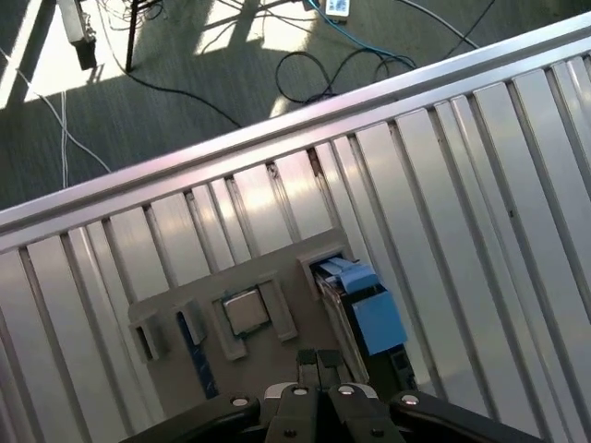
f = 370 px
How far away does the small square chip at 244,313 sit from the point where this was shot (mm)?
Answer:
317 mm
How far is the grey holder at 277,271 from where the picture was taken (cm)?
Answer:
32.6 cm
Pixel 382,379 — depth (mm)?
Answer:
182 mm
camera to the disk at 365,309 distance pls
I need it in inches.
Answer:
7.0 in
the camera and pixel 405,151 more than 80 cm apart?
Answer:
No
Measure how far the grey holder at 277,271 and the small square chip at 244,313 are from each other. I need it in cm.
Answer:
4.6 cm
